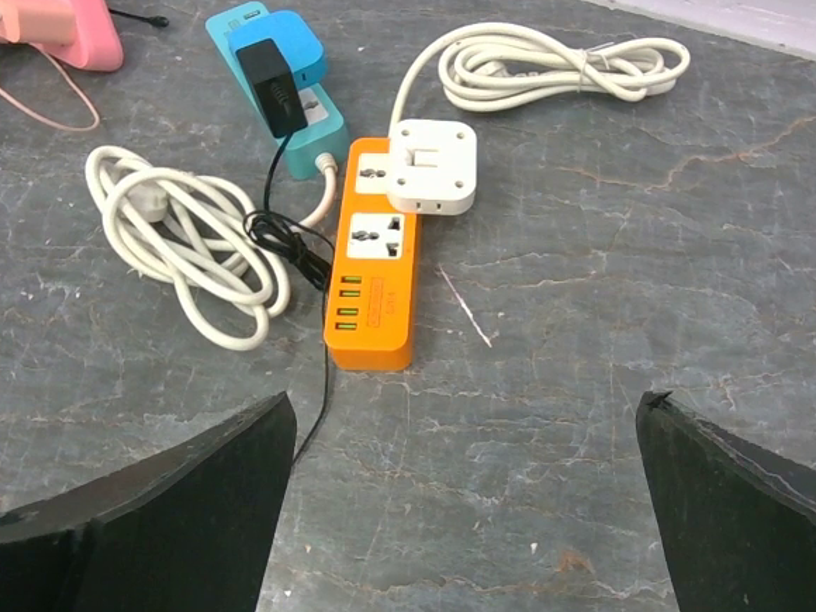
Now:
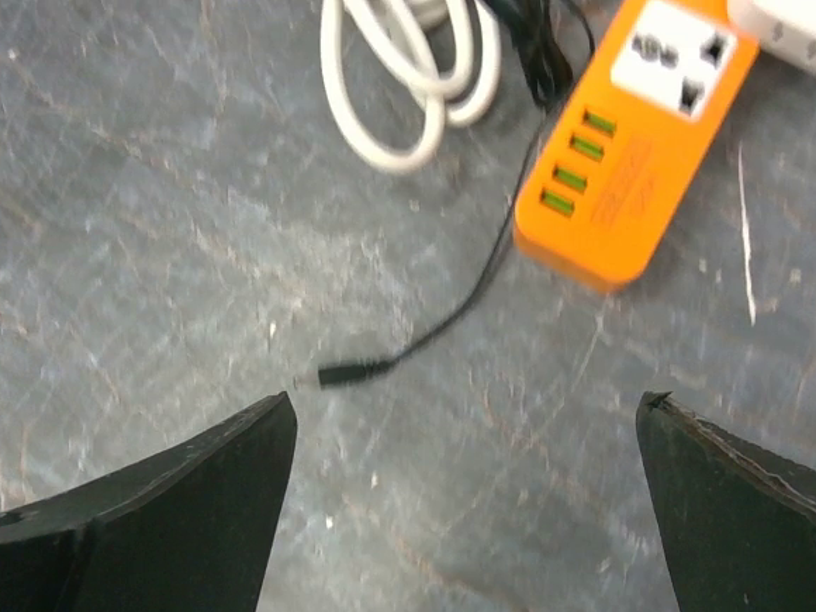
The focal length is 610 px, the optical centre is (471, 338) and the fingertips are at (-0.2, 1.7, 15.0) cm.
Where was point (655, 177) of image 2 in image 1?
[392, 291]
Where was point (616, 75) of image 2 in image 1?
[350, 254]
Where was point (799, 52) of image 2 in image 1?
[433, 208]
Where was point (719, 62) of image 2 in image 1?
[400, 228]
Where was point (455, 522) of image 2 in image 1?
[372, 546]
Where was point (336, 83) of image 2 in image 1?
[196, 315]
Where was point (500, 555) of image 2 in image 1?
[409, 552]
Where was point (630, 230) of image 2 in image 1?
[391, 320]
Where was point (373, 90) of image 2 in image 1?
[220, 320]
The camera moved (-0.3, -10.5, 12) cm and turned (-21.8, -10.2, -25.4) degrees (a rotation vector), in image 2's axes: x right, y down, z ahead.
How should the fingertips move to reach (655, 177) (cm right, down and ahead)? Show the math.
Match in image 1: (392, 291)
Lens distortion: small
Corrected for the turn = (392, 291) rotated by (21.8, 10.2, 25.4) degrees = (582, 37)
Disparity in y = 37 − 177 = -140 px
Pixels from centre = 37 − 338 = -301 px
Depth = (focal length × move down − pixels from centre × move ahead) ÷ disparity = (610 × (-10.5) − (-301) × 12) ÷ (-140) = (-6405 − (-3612)) ÷ (-140) = -2793 ÷ (-140) = 19.9 cm
Right of the camera = (x − centre x) × depth ÷ focal length = (655 − 471) × 19.9 ÷ 610 = 6.0 cm
Down from the camera = (y − centre y) × depth ÷ focal length = (177 − 338) × 19.9 ÷ 610 = -5.3 cm
Offset = (right, down, depth) − fingertips = (6.0, -5.3, 19.9) − (-0.2, 1.7, 15.0) = (6.2, -7.0, 4.9) cm
Between the fingers? no
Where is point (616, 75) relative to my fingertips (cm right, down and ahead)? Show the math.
Match in image 1: (350, 254)
Lens distortion: small
Corrected for the turn = (350, 254) rotated by (21.8, 10.2, 25.4) degrees = (558, -26)
Disparity in y = -26 − 75 = -101 px
Pixels from centre = -26 − 338 = -364 px
Depth = (focal length × move down − pixels from centre × move ahead) ÷ disparity = (610 × (-10.5) − (-364) × 12) ÷ (-101) = (-6405 − (-4368)) ÷ (-101) = -2037 ÷ (-101) = 20.2 cm
Right of the camera = (x − centre x) × depth ÷ focal length = (616 − 471) × 20.2 ÷ 610 = 4.8 cm
Down from the camera = (y − centre y) × depth ÷ focal length = (75 − 338) × 20.2 ÷ 610 = -8.7 cm
Offset = (right, down, depth) − fingertips = (4.8, -8.7, 20.2) − (-0.2, 1.7, 15.0) = (5.0, -10.4, 5.2) cm
Between the fingers? no
